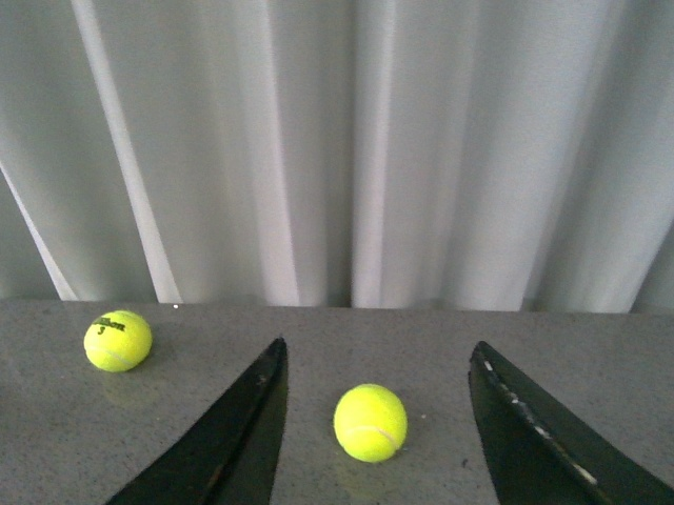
Prompt: 0.9 meters — is the yellow ball located at (369, 422) closer than that to the camera? (Y/N)
Response: Y

Prompt: Need depth of the surface at (462, 246) from the camera.
Response: 0.560 meters

Prompt: Which is closer to where the photo was taken from, the surface at (43, 84) or the surface at (381, 27)?
Response: the surface at (381, 27)

Prompt: Would the surface at (370, 351) be more than 0.24 meters from the camera in this shot? (Y/N)
Response: Y

Prompt: Tell which is farther away: the surface at (612, 298) or the surface at (65, 92).
Response: the surface at (612, 298)

Prompt: Judging from the image, how far is the yellow ball located at (369, 422) from the surface at (65, 92)?
Response: 0.477 meters

Prompt: What's the 3D distance the surface at (381, 27) to the surface at (45, 242)?
Response: 0.480 meters

